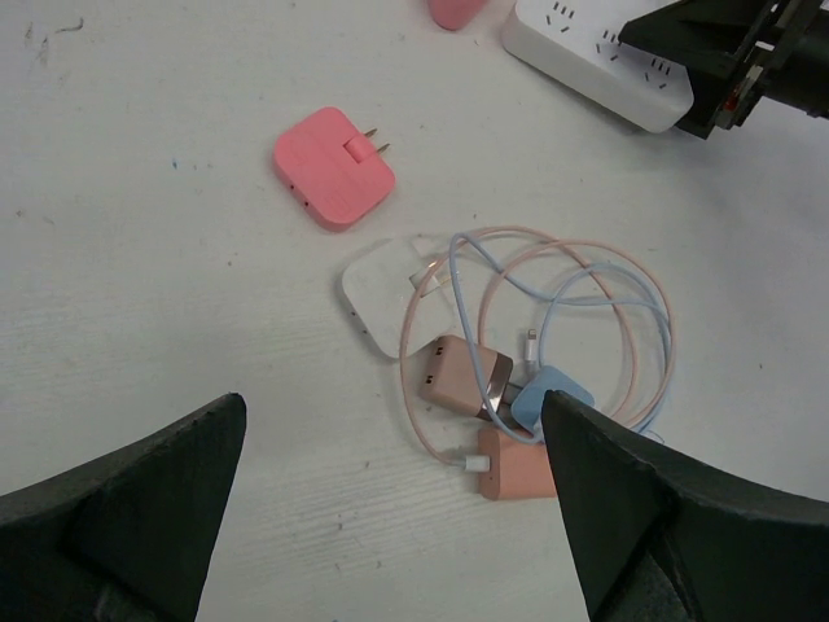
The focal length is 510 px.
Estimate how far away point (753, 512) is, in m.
0.062
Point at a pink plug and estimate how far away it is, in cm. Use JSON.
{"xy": [333, 167], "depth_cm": 29.7}
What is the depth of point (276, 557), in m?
0.266
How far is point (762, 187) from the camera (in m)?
0.466
